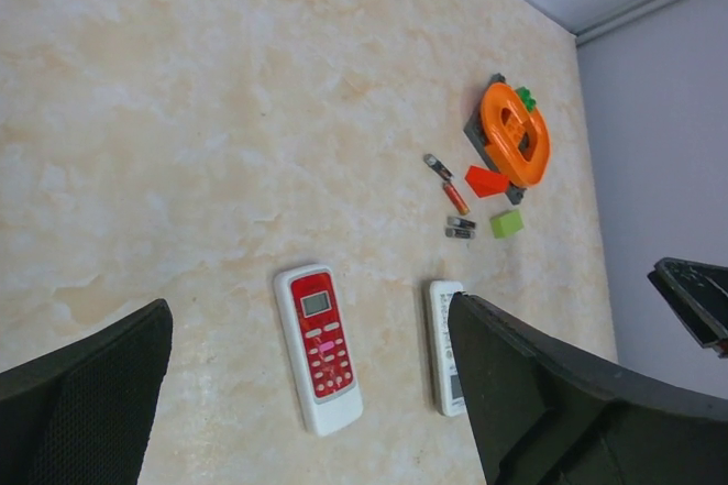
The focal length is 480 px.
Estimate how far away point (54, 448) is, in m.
0.077
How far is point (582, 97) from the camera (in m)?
0.816
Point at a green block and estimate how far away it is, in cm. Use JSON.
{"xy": [505, 222], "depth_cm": 58.0}
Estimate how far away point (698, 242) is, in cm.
72.4
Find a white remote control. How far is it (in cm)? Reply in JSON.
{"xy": [450, 398], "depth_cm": 45.8}
